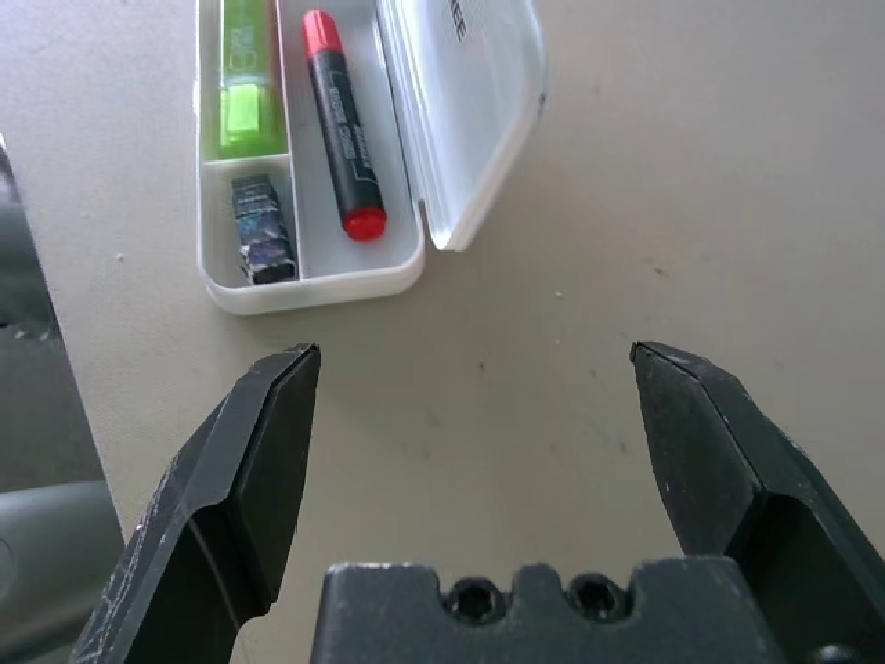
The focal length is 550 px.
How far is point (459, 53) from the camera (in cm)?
20.9
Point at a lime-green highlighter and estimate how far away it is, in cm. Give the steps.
Pixel: (253, 132)
Endpoints: (220, 79), (278, 79)
Apparent size = 278 − 220 = 58 px
Actual size ≈ 2.6 cm
Depth = focal length × actual size / apparent size = 550 × 2.6 / 58 = 24.7 cm
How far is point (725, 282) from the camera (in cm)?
22.7
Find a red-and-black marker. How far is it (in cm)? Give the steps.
Pixel: (364, 217)
Endpoints: (323, 130), (359, 120)
Apparent size = √((359 − 323)² + (130 − 120)²) = 37 px
Actual size ≈ 1.6 cm
Depth = focal length × actual size / apparent size = 550 × 1.6 / 37 = 23.8 cm
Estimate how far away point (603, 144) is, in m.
0.26
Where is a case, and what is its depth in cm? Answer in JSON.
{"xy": [447, 72], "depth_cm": 21.8}
